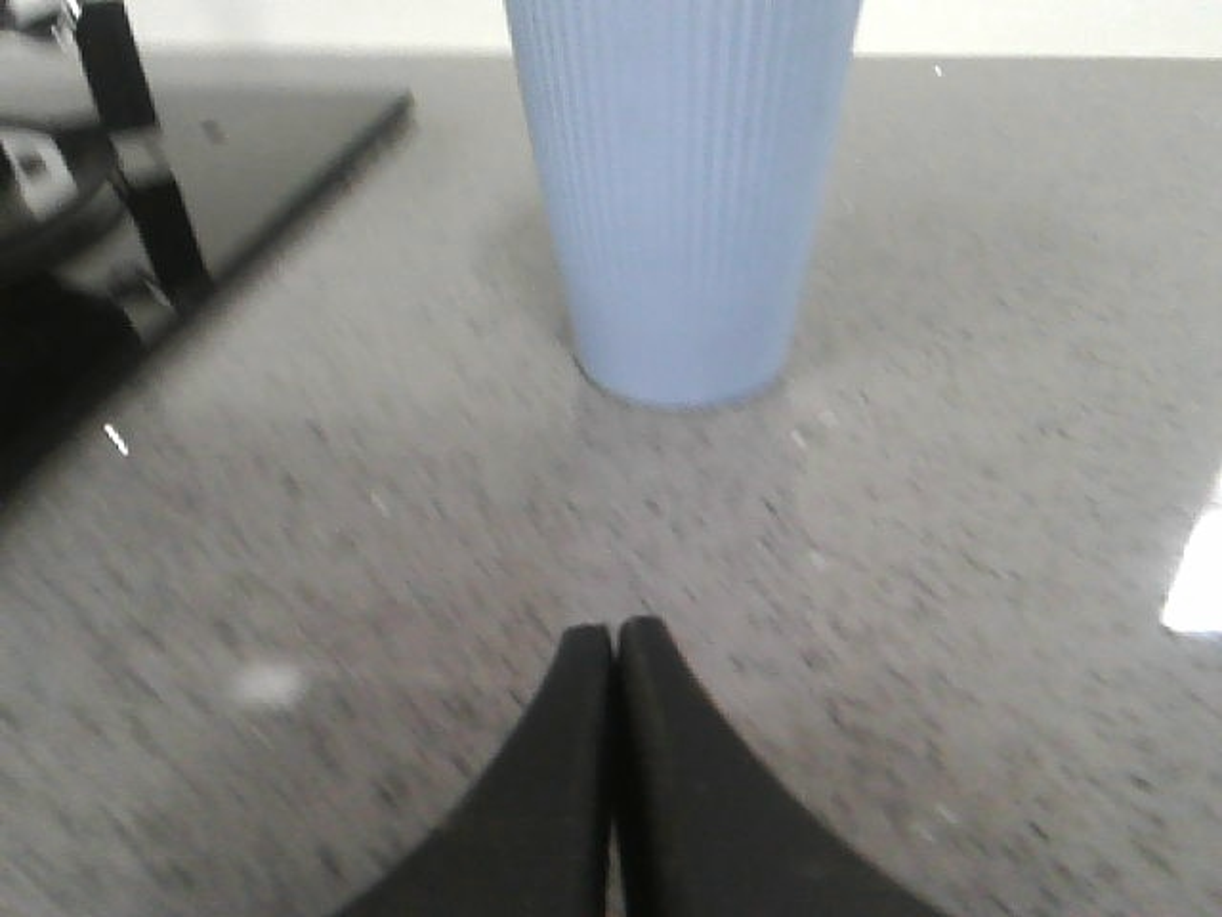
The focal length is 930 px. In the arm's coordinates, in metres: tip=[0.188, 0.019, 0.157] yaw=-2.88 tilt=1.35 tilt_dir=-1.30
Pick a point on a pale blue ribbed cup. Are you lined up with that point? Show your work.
Pale blue ribbed cup: at (680, 115)
Where the gripper would land if lowered vertically: (642, 875)
Offset right in the image ≈ 0.017 m
Offset up in the image ≈ 0.104 m
Image right, in the arm's axes = (cos(yaw), sin(yaw)) = (cos(-2.88), sin(-2.88)) = (-0.966, -0.259)
Image up, in the arm's axes = (-sin(yaw), cos(yaw)) = (0.259, -0.966)
Move = offset right × image right + offset up × image up = 0.017 × (-0.966, -0.259) + 0.104 × (0.259, -0.966) = (0.011, -0.105) m
Target = tip + move = (0.188, 0.019) + (0.011, -0.105) = (0.199, -0.086) m
Distance to move = √(0.011² + (-0.105)²) = 0.106 m
Lined up (within 0.02 m)? 0.106 ≥ 0.02, so no
